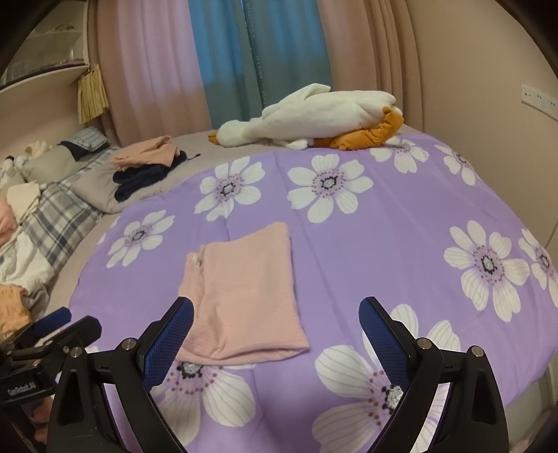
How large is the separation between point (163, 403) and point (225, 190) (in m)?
0.577

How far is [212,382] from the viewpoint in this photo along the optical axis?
0.773 ft

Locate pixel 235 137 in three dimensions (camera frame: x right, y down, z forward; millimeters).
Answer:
(-187, -450, 856)

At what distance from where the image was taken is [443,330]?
22.9 centimetres

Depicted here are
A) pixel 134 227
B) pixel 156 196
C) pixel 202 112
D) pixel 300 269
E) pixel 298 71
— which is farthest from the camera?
pixel 202 112

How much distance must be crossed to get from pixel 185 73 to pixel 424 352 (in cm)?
164.9

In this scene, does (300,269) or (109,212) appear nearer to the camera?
(300,269)

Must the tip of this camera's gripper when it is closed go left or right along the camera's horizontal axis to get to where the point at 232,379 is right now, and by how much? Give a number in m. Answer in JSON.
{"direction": "left", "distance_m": 0.062}

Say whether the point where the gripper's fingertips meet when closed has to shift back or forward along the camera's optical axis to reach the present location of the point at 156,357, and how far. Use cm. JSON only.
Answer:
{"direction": "back", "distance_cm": 6.5}

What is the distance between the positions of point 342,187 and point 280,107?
37.9cm

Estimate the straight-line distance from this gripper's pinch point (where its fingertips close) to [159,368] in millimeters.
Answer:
82

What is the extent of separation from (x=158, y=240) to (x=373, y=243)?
539mm

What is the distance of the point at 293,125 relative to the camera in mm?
649

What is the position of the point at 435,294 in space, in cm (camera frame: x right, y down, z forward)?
(25.9, 9.0, 27.8)

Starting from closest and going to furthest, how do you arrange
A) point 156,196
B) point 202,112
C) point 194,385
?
point 194,385 → point 156,196 → point 202,112

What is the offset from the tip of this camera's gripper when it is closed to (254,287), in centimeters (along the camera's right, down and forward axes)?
(-4.2, 4.5, 23.0)

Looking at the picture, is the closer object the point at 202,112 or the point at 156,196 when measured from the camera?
the point at 156,196

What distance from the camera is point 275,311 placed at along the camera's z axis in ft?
1.039

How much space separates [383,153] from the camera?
593 mm

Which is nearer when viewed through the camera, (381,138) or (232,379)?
(232,379)

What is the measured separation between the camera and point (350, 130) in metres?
0.619

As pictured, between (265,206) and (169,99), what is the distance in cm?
128.0

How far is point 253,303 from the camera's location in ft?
1.098

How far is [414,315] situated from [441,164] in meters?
0.580

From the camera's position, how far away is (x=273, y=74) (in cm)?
105.2

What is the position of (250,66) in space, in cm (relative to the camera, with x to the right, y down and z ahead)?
(-17.0, -107.1, 100.3)

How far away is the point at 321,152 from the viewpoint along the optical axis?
2.109 ft
